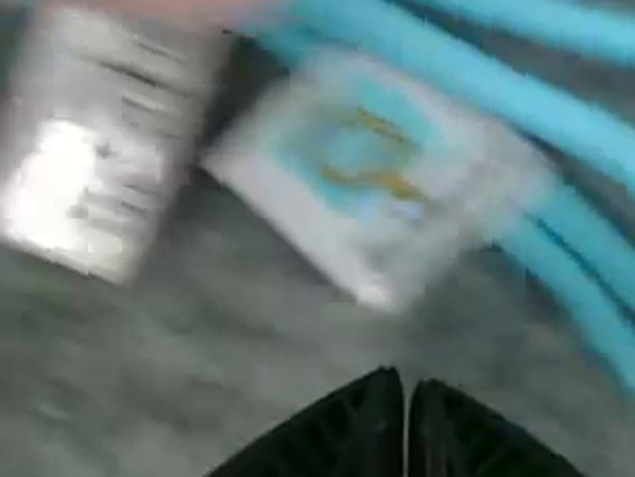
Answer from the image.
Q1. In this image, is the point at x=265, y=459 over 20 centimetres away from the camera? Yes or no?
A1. No.

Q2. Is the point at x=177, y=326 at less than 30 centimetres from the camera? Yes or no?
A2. Yes.

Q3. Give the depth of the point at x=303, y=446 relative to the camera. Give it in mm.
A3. 116 millimetres from the camera.

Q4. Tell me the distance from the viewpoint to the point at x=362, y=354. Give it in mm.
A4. 134 millimetres from the camera.

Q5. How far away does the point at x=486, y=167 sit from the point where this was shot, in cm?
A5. Maybe 12.1 centimetres.

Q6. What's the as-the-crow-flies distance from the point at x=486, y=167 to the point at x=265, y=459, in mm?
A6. 45 millimetres

